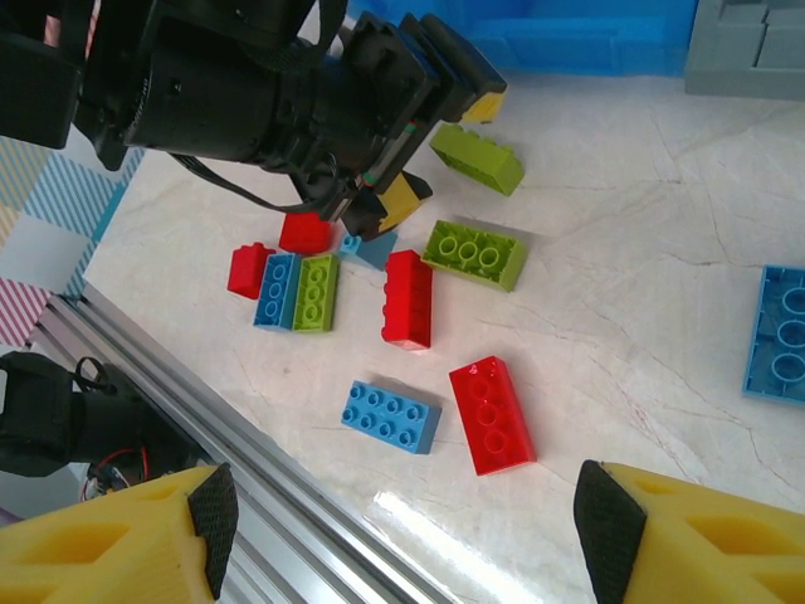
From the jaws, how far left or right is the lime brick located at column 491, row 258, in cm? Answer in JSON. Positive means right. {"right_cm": 5.9}
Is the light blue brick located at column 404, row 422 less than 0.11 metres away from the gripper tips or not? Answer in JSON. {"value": false}
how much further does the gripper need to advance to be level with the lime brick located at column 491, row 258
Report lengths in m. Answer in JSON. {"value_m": 0.238}
